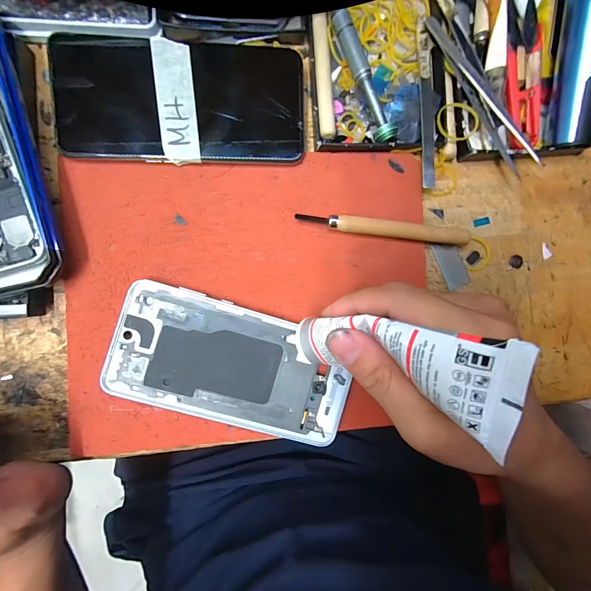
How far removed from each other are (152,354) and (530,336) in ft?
0.94

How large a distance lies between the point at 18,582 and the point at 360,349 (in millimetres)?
273

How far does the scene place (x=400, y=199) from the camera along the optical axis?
8.95 inches

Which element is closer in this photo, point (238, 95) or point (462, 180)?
point (238, 95)

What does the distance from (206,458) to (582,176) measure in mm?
469

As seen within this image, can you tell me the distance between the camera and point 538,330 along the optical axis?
0.807 feet

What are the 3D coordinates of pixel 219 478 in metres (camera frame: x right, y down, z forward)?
(-0.091, 0.219, 0.365)

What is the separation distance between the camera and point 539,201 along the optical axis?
0.25m

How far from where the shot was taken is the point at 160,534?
1.186 feet

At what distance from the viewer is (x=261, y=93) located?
0.677ft

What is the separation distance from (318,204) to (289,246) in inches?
1.48

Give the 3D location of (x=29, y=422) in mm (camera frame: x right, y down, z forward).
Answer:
(-176, 84, 203)

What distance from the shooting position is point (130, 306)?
7.85 inches

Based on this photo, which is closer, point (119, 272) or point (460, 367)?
point (460, 367)

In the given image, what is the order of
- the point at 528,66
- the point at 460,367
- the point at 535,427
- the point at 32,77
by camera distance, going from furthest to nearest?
the point at 528,66
the point at 32,77
the point at 535,427
the point at 460,367

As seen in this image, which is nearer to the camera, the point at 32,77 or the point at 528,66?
the point at 32,77

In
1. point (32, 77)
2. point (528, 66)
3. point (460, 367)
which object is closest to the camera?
point (460, 367)

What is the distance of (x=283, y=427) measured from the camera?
21.3cm

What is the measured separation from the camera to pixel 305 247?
0.729 feet

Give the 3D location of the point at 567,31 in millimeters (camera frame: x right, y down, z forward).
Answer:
(186, -181, 209)

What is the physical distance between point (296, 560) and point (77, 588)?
0.17 m

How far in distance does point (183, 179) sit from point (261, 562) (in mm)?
307

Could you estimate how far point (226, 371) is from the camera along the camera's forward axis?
0.21 meters
